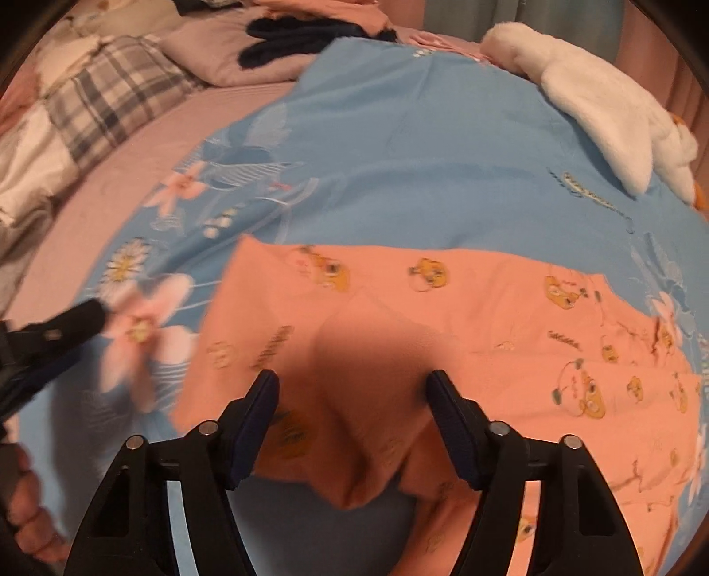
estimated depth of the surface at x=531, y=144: 272 millimetres.
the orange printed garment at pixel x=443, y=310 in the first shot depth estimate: 158 millimetres.
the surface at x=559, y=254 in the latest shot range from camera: 188 millimetres.
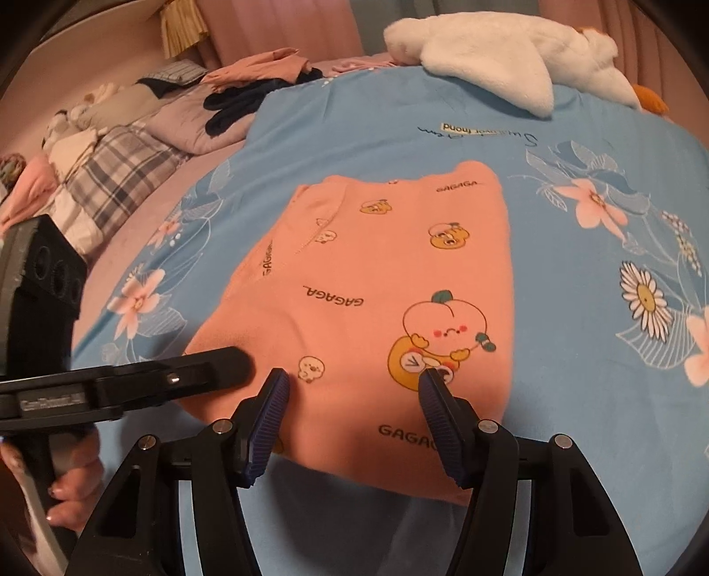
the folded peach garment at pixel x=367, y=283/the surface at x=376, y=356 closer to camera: The surface at x=376, y=356.
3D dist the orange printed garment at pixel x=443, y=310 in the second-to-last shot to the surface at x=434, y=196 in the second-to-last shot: 107 millimetres.
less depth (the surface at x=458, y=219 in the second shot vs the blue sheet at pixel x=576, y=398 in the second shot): The blue sheet at pixel x=576, y=398 in the second shot.
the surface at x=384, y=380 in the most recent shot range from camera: 119 millimetres.
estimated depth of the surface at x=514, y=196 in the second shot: 211 millimetres.
